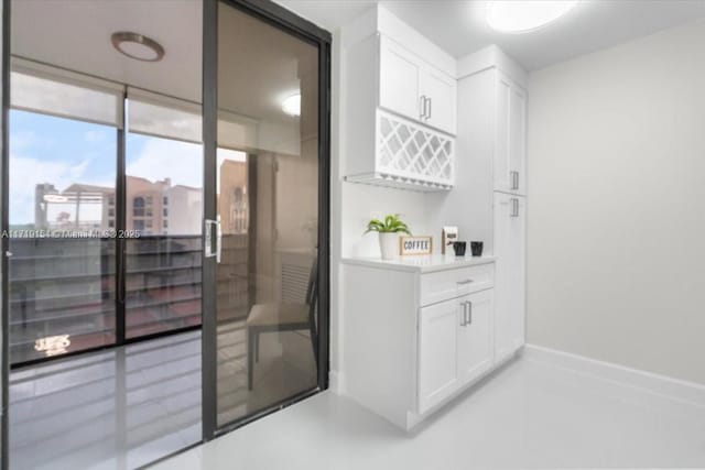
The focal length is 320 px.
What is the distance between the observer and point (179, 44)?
8.01ft

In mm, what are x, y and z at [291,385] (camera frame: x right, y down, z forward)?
(-407, 1005, 2123)

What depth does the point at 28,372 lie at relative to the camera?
2613 millimetres

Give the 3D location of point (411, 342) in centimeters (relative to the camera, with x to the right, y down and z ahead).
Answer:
(33, 61, 180)

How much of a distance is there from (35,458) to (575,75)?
4262 mm

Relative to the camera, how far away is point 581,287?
2.53m

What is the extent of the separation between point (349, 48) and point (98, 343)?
351 centimetres

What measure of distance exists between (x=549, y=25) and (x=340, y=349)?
8.58 ft

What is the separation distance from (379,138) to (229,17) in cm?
108

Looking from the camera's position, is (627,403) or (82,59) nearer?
(627,403)

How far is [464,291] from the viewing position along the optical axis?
2.11 meters

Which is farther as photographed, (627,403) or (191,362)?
(191,362)

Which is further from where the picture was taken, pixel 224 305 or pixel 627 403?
pixel 627 403

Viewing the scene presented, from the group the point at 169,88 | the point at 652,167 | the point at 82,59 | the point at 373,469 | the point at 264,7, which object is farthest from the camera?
the point at 169,88

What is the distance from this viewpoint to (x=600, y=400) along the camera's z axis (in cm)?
215

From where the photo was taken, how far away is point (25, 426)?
73.3 inches

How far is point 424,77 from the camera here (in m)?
2.30

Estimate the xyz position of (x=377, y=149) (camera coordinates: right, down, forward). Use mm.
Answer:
(156, -539, 2000)

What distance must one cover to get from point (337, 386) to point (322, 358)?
0.22 meters

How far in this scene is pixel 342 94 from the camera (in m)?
2.20

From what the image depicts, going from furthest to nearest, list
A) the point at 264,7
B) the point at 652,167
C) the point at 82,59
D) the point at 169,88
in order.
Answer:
the point at 169,88 > the point at 82,59 > the point at 652,167 > the point at 264,7

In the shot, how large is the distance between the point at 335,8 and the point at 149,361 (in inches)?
126

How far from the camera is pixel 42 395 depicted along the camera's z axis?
222 cm
